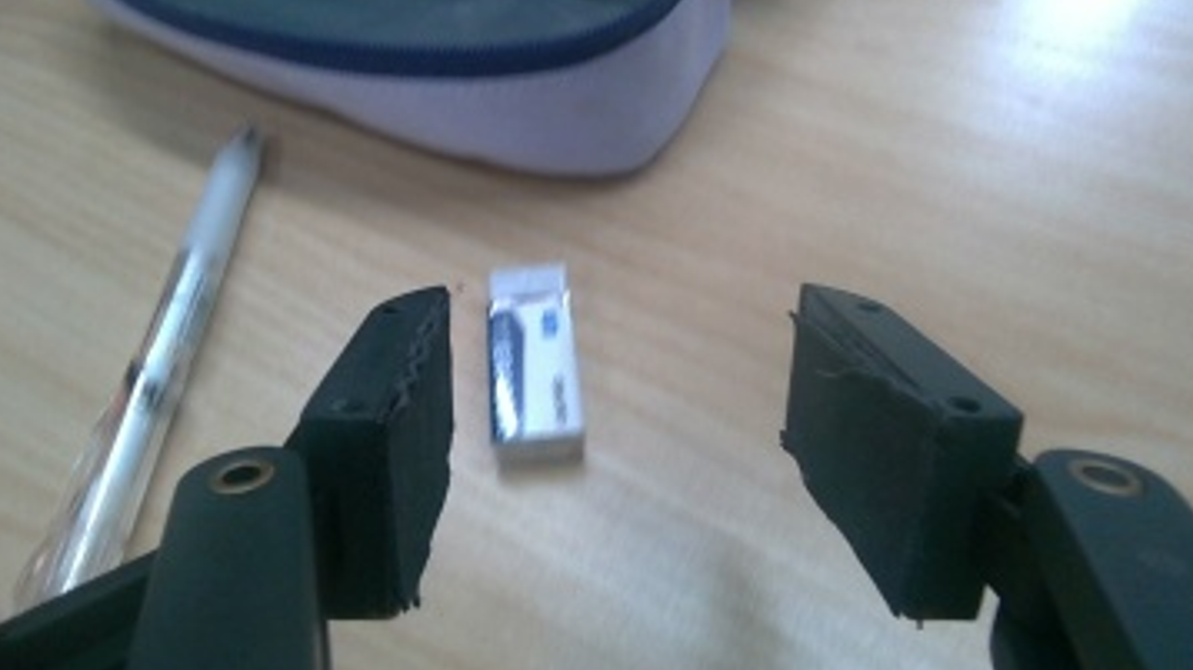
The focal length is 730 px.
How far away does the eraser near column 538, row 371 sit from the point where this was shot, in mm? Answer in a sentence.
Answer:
The depth is 146 mm.
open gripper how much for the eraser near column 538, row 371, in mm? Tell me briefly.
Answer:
About 17 mm across.
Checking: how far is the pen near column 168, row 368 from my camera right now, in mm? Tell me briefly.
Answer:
Estimated at 155 mm.
